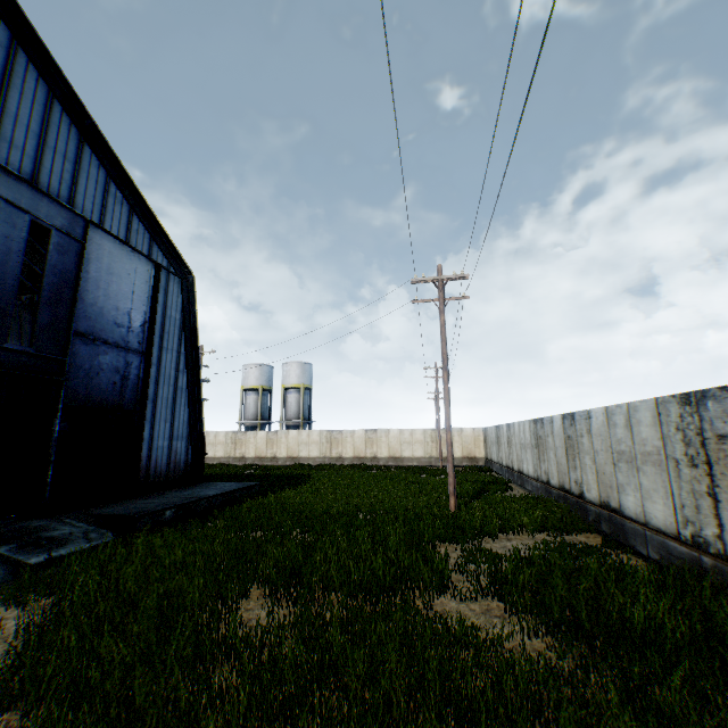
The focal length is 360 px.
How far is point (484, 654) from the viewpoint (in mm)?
4988

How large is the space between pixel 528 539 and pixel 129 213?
19831 mm

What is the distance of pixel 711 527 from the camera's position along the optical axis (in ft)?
21.5

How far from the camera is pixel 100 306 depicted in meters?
14.3

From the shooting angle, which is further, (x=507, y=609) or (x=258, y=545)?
(x=258, y=545)

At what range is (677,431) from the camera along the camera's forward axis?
7352mm

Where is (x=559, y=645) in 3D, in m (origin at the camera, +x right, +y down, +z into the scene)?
(2.65, 3.82, 4.94)

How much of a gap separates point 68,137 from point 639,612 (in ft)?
67.4

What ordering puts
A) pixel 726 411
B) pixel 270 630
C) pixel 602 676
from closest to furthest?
pixel 602 676
pixel 270 630
pixel 726 411

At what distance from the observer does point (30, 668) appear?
4.34 metres

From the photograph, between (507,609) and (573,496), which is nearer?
(507,609)

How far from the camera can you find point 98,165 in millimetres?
14500

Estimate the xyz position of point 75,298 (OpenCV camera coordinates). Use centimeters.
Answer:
(-1040, -236, 1313)

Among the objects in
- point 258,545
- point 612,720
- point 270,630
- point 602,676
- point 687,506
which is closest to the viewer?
point 612,720

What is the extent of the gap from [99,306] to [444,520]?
49.5 ft

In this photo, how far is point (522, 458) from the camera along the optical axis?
20312 mm

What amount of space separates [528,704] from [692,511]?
5.66 m

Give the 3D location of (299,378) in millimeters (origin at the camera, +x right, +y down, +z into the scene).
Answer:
(-8298, 1836, 47000)

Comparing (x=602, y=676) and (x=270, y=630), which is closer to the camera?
(x=602, y=676)

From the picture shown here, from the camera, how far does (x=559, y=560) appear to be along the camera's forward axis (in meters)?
8.00

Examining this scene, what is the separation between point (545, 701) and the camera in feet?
12.8

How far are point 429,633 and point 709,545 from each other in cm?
561

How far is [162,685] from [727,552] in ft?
28.7
